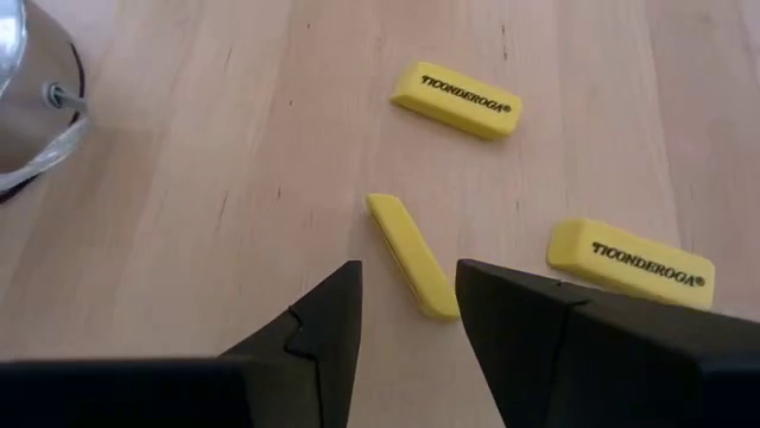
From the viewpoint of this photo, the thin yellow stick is 15.2 centimeters away.
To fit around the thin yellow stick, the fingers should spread 1.4 centimeters.
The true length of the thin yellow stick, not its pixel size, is 5.6 centimeters.
